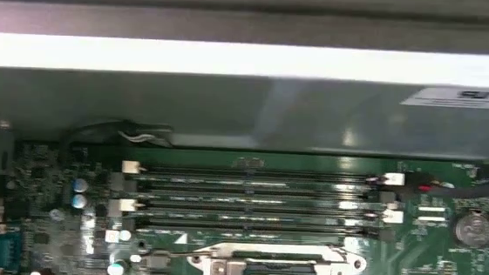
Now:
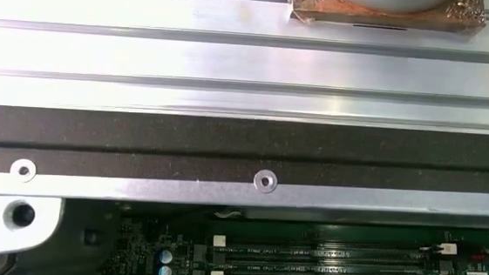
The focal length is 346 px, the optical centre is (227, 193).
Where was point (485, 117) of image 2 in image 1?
hidden
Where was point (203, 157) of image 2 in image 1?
moved
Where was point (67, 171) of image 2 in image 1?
out of view
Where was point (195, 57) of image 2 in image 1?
out of view
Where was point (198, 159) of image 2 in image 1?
moved
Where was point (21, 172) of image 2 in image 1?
out of view
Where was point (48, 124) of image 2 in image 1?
out of view
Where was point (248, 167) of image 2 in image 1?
moved
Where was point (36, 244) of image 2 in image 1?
out of view
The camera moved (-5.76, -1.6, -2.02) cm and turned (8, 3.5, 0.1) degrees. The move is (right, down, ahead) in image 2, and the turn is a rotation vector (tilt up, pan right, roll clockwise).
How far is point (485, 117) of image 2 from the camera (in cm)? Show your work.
Match in image 1: hidden, so can't triangulate
Estimated depth: about 27.5 cm
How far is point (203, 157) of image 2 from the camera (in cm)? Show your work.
Match in image 1: it moved, so can't triangulate
Estimated depth: about 7.2 cm
